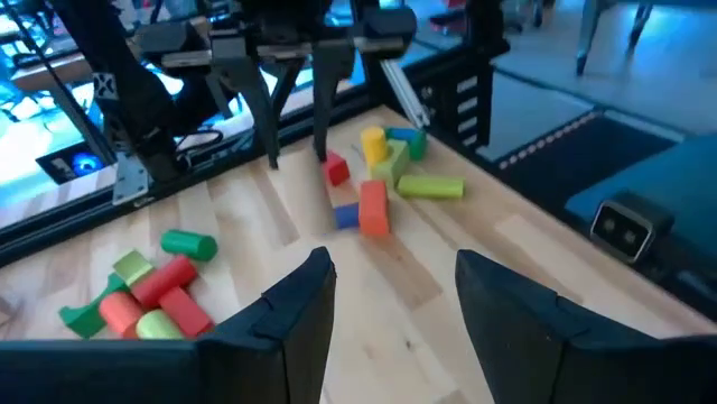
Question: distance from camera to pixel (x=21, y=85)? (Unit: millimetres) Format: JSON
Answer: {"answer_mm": 1453}

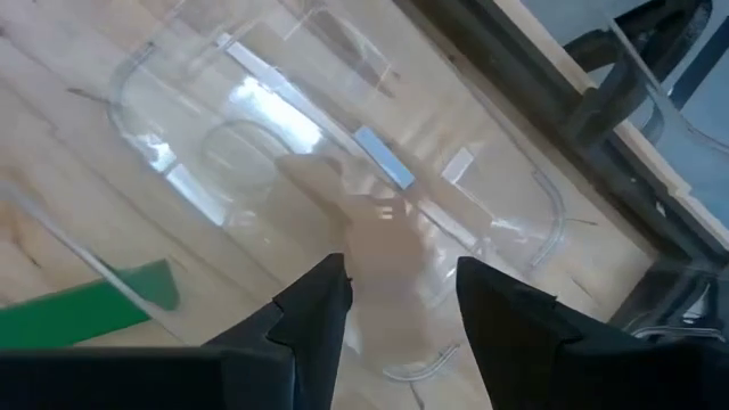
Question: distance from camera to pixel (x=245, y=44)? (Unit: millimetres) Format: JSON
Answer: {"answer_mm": 185}

